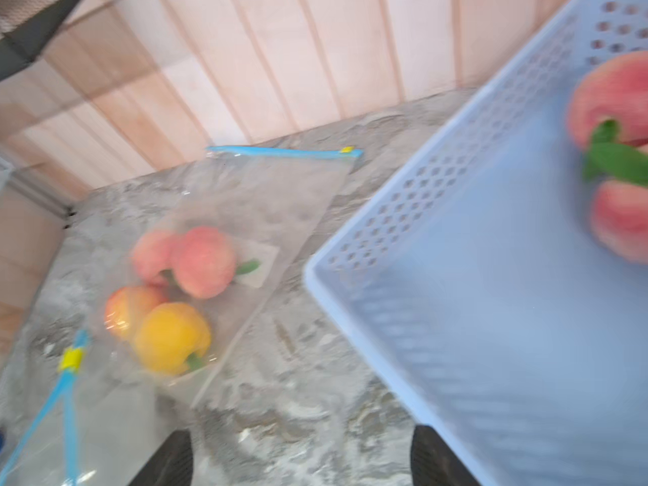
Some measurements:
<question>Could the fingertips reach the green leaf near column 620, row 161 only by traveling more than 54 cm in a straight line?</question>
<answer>No</answer>
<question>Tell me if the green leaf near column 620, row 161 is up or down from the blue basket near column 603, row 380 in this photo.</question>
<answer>Up</answer>
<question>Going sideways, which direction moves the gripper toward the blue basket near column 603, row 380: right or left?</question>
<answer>Right</answer>
